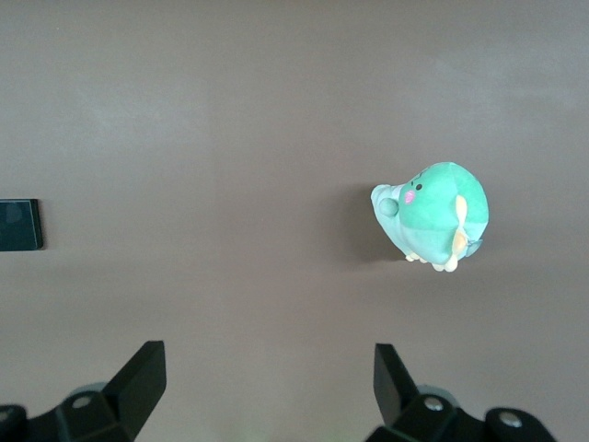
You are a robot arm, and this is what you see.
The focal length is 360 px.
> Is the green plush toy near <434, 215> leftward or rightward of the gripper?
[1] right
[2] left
1
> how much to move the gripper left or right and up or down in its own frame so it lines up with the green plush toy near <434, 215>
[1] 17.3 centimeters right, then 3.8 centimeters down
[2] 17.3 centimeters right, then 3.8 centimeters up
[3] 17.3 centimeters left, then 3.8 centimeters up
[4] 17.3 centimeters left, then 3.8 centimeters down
2
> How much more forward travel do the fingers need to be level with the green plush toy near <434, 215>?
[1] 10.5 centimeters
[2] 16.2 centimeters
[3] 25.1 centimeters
3
